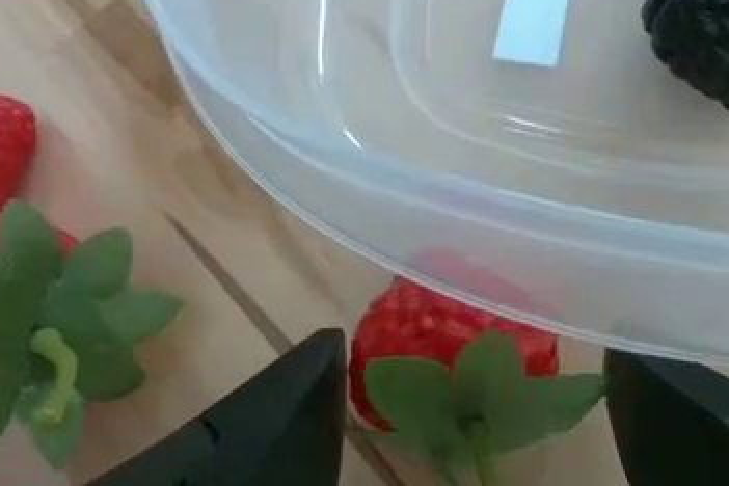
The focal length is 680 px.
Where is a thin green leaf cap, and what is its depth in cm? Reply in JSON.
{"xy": [42, 352], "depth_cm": 10.4}
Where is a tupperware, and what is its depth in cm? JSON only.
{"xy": [333, 65], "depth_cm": 13.5}
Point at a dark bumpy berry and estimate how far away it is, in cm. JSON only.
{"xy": [719, 7], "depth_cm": 10.5}
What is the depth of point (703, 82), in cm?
11.2
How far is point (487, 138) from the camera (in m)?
0.127
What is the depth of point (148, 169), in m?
0.136
